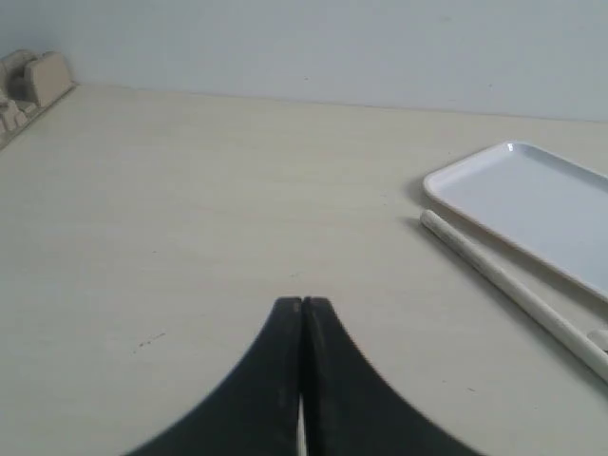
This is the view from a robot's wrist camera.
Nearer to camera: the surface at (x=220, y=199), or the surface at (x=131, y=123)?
The surface at (x=220, y=199).
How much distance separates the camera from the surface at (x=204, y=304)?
34.9 centimetres.
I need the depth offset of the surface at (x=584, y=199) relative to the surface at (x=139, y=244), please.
9.2 centimetres.
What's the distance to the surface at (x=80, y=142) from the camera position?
53.5 centimetres.
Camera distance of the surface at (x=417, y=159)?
54.7 centimetres.
